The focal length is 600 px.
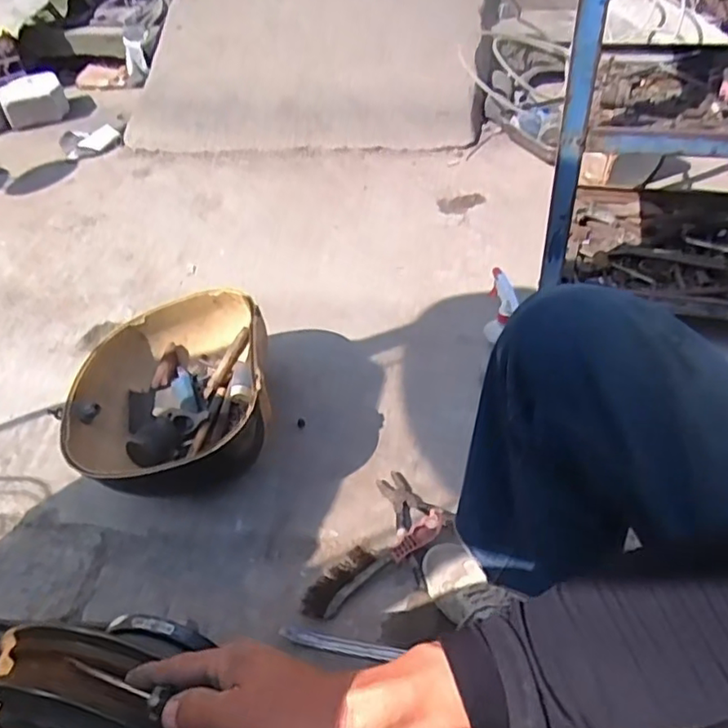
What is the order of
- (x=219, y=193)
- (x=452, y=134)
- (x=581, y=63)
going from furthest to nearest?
1. (x=452, y=134)
2. (x=219, y=193)
3. (x=581, y=63)

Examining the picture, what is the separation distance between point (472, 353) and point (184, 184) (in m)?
1.117

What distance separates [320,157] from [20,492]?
135.4 centimetres

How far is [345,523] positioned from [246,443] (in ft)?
0.647

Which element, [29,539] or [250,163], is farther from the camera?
[250,163]

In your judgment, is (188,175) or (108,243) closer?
(108,243)

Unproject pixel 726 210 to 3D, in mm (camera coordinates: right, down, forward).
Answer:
(809, -343, 1336)

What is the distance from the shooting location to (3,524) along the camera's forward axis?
95.5cm

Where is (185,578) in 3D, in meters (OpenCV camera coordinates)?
(-0.259, 0.311, 0.871)

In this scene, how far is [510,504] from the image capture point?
0.595m

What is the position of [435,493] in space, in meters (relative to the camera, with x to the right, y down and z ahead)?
(0.113, 0.204, 0.945)

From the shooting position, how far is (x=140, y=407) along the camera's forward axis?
1.114 metres

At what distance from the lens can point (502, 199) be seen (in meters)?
1.677

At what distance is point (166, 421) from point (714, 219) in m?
1.220

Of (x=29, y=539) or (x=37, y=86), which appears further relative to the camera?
(x=37, y=86)

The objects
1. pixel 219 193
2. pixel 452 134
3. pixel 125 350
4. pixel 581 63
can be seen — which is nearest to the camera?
pixel 581 63

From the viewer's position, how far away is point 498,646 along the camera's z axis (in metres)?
0.343

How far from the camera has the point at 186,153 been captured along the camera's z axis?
6.503 ft

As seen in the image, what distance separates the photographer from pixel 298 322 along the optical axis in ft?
4.352

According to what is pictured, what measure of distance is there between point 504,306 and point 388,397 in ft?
0.896

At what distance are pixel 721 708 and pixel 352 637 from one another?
0.558 metres

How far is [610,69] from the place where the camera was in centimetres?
116.4

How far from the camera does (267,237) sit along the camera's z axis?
157.1cm
